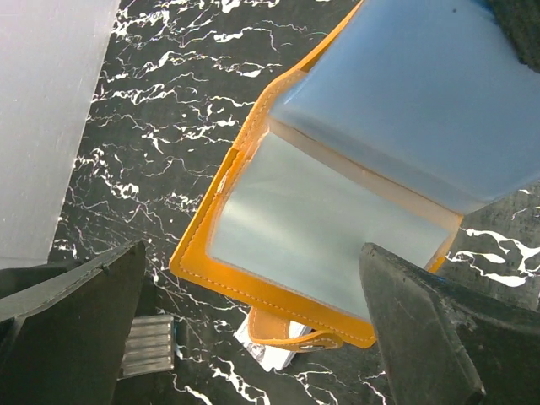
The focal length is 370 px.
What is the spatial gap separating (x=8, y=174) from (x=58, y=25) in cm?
26.6

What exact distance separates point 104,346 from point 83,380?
1.3 cm

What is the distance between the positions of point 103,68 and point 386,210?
0.69 metres

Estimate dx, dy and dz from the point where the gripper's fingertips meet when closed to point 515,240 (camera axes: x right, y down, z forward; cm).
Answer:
(20.9, 1.2, 15.4)

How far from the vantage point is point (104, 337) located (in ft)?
0.35

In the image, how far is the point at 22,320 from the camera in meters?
0.07

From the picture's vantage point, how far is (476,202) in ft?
0.45

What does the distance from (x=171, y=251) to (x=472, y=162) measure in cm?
43.3

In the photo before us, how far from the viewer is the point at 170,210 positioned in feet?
1.68

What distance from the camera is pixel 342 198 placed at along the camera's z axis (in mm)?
140

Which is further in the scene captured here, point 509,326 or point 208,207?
point 208,207

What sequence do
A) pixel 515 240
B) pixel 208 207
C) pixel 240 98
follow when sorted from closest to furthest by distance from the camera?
1. pixel 208 207
2. pixel 515 240
3. pixel 240 98

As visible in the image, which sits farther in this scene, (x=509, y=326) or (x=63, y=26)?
(x=63, y=26)

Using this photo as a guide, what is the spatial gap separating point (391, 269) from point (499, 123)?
5.3 centimetres

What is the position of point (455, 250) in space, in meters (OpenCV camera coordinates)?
(0.162, 0.042, 0.323)

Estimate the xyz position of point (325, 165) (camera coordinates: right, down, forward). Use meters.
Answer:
(0.020, -0.013, 0.133)

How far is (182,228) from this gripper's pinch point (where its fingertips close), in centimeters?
36.2

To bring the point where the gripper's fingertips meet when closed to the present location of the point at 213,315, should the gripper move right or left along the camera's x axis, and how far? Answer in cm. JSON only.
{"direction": "left", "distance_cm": 6.2}

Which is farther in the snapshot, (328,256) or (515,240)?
(515,240)

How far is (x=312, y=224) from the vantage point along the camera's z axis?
142 mm

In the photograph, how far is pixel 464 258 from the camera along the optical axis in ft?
1.04

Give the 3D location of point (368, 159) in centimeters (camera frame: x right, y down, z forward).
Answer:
(3.4, -1.5, 12.8)

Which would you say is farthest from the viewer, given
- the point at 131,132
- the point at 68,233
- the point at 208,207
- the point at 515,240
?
the point at 68,233

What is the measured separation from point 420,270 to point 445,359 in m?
0.03

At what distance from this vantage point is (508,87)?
0.320 ft

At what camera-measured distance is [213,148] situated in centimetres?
49.2

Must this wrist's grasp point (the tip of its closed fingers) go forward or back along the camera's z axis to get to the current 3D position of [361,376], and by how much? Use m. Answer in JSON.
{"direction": "forward", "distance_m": 0.194}
